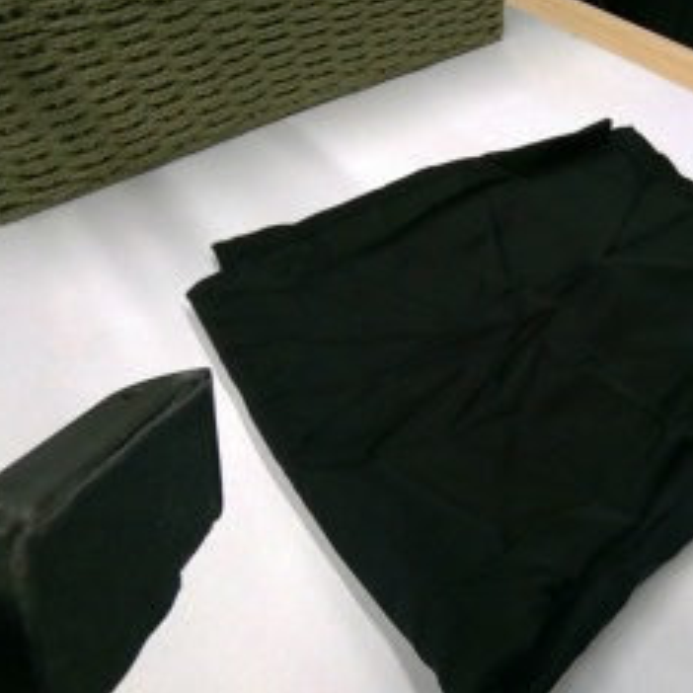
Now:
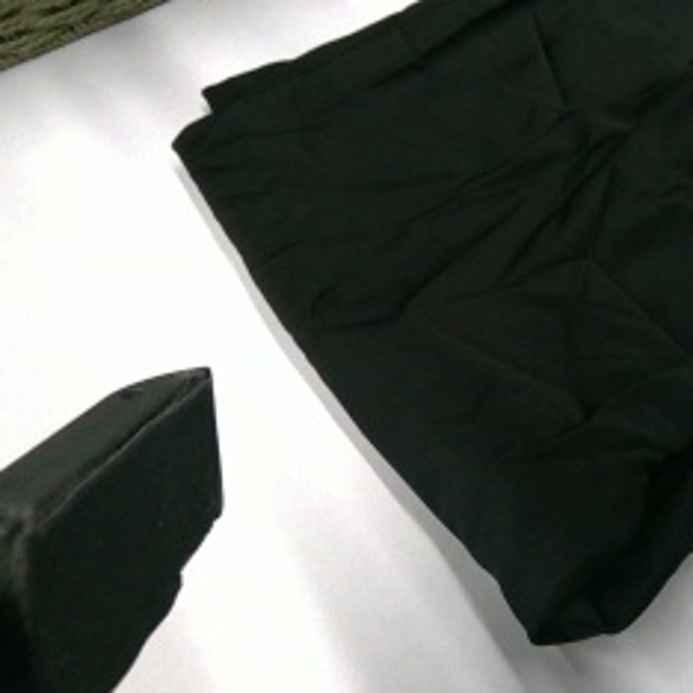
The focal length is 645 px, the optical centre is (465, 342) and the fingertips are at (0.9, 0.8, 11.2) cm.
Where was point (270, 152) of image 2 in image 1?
[270, 308]
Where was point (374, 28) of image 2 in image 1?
[359, 201]
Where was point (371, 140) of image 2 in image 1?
[353, 303]
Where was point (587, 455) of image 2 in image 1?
[504, 580]
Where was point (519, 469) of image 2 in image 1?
[454, 589]
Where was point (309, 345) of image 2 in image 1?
[298, 479]
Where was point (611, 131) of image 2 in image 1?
[541, 308]
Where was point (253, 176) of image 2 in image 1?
[255, 329]
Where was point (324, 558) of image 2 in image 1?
[300, 649]
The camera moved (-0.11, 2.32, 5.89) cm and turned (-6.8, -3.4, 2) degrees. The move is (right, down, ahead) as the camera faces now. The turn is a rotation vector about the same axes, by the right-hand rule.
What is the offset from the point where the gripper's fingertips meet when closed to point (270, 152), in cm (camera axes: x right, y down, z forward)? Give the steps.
Same point in image 1: (270, 308)
Lens distortion: small
Without the rotation = (270, 308) rotated by (6.8, 3.4, -2) degrees = (307, 238)
Parallax in y = 238 - 152 = 86 px
Pixels from centre = 238 - 342 = -104 px
Depth = (focal length * move down - pixels from centre * move ahead) / parallax = (645 * 2.32 - (-104) * 5.89) / 86 = (1496.4 - (-612.56)) / 86 = 2108.96 / 86 = 24.5 cm
Right of the camera = (x - centre x) * depth / focal length = (270 - 465) * 24.5 / 645 = -7.4 cm
Down from the camera = (y - centre y) * depth / focal length = (152 - 342) * 24.5 / 645 = -7.2 cm
From the fingertips = (right, down, depth) - fingertips = (-7.4, -7.2, 24.5) - (0.9, 0.8, 11.2) = (-8.3, -8.0, 13.3) cm
Would the fingertips close on that exact spot? no
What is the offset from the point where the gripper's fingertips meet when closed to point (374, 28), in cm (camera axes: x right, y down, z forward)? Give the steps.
Same point in image 1: (359, 201)
Lens distortion: small
Without the rotation = (359, 201) rotated by (6.8, 3.4, -2) degrees = (389, 123)
Parallax in y = 123 - 28 = 95 px
Pixels from centre = 123 - 342 = -219 px
Depth = (focal length * move down - pixels from centre * move ahead) / parallax = (645 * 2.32 - (-219) * 5.89) / 95 = (1496.4 - (-1289.91)) / 95 = 2786.31 / 95 = 29.3 cm
Right of the camera = (x - centre x) * depth / focal length = (374 - 465) * 29.3 / 645 = -4.1 cm
Down from the camera = (y - centre y) * depth / focal length = (28 - 342) * 29.3 / 645 = -14.3 cm
From the fingertips = (right, down, depth) - fingertips = (-4.1, -14.3, 29.3) - (0.9, 0.8, 11.2) = (-5.0, -15.1, 18.1) cm
Would the fingertips close on that exact spot? no
